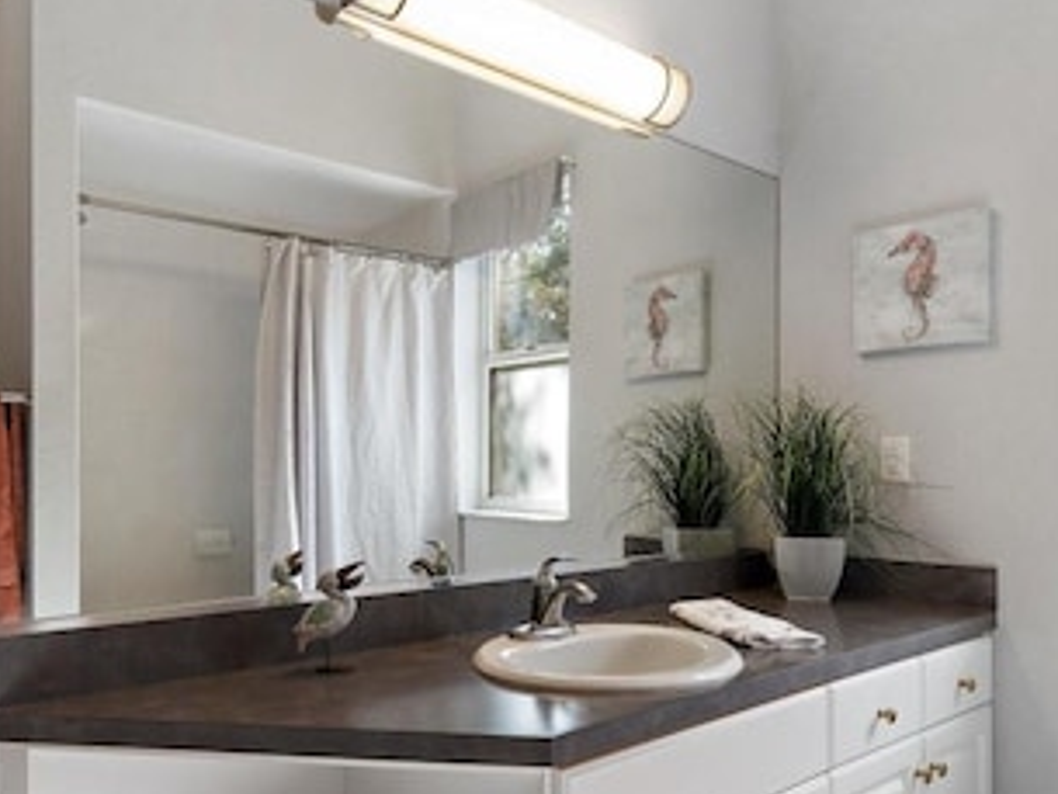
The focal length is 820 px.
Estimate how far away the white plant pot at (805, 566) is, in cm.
191.0
